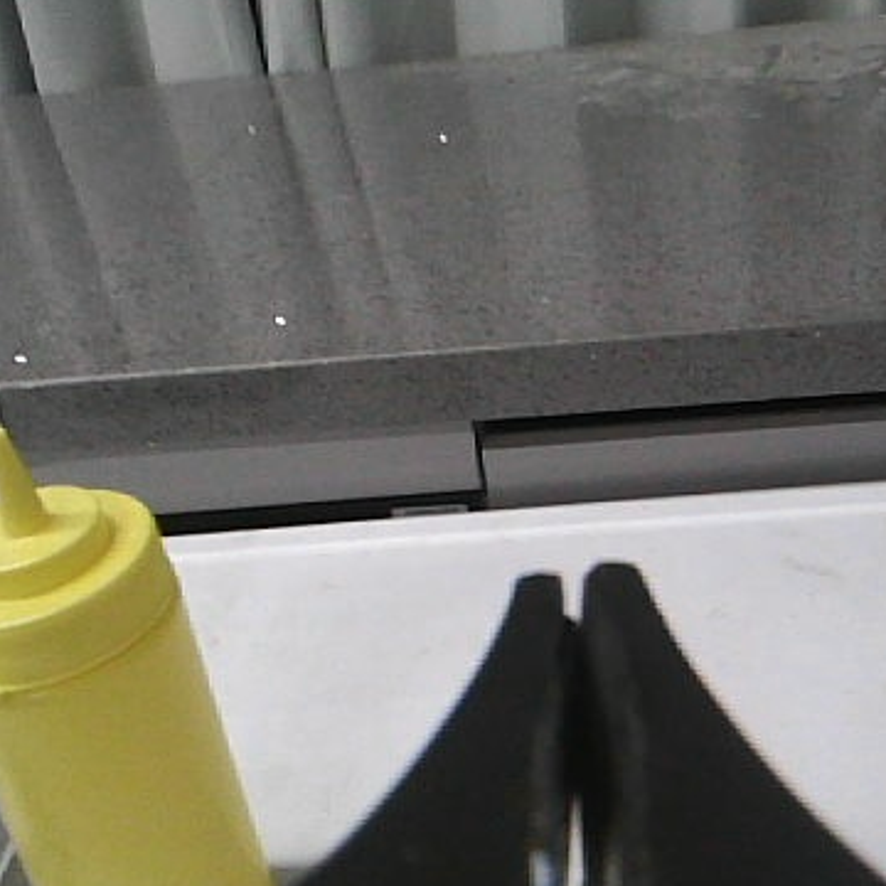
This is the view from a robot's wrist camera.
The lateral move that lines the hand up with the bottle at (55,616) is 13.3 centimetres to the left.
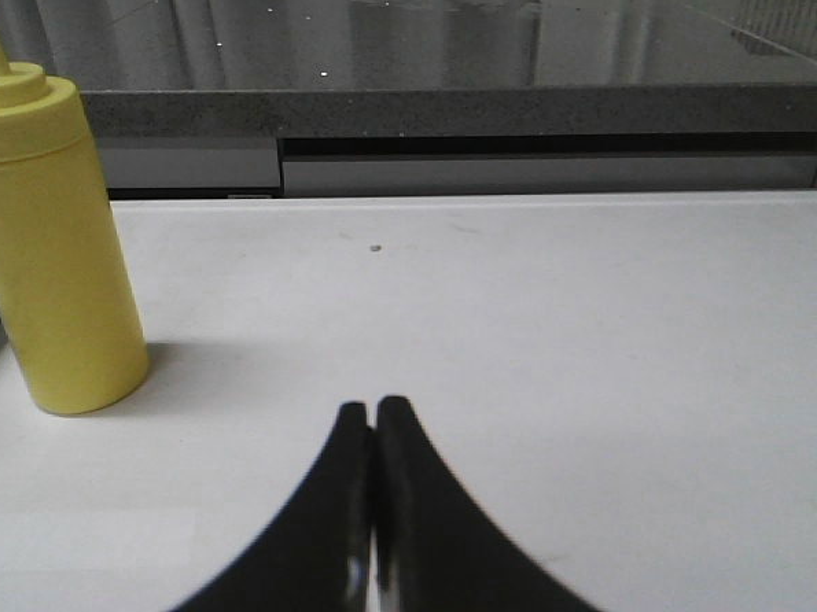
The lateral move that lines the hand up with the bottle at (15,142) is 15.1 centimetres to the left.
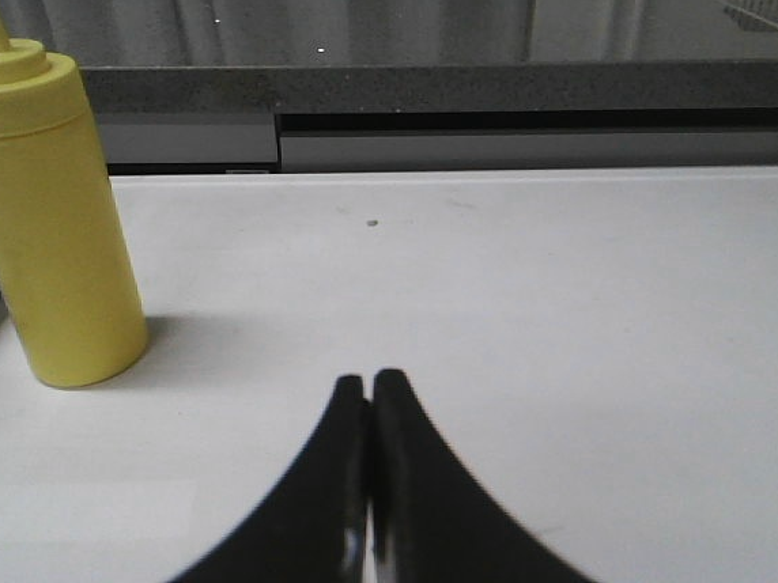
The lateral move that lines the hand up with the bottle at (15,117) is 15.0 centimetres to the left.
